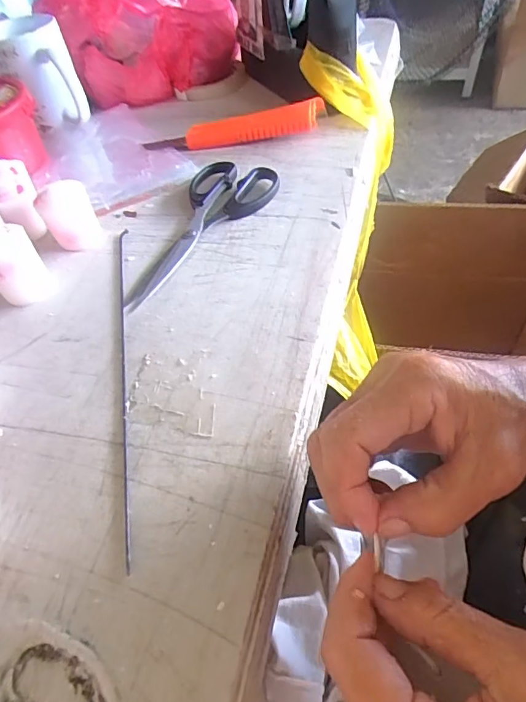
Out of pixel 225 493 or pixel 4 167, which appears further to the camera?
pixel 4 167

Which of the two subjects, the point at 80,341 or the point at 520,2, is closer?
the point at 80,341

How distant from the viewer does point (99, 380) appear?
0.936 ft

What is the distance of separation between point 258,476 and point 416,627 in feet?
0.32

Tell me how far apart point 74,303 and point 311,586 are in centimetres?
25.7

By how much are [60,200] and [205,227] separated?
0.11 meters

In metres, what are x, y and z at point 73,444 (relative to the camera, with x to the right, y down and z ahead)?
(-0.104, 0.051, 0.260)

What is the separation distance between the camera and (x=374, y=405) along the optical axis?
187mm

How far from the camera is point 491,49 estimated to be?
1.68 metres

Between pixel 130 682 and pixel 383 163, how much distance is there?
501 millimetres

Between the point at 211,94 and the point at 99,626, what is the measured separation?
1.676ft

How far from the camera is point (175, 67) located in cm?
54.1

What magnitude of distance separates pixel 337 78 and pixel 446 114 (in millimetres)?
1697

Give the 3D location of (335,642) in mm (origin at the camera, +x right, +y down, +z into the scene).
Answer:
(25, 99, 161)

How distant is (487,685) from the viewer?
153mm

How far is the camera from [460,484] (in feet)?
0.60

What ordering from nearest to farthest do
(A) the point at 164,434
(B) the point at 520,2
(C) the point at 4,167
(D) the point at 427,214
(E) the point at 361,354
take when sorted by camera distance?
(A) the point at 164,434 < (C) the point at 4,167 < (E) the point at 361,354 < (D) the point at 427,214 < (B) the point at 520,2

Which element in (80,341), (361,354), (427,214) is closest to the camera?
(80,341)

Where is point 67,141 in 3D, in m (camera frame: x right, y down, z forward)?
(-0.211, -0.227, 0.513)

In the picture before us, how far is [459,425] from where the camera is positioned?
0.620 ft

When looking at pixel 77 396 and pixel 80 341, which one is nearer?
pixel 77 396

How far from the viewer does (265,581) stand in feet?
0.70

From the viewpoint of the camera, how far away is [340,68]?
44.5 cm
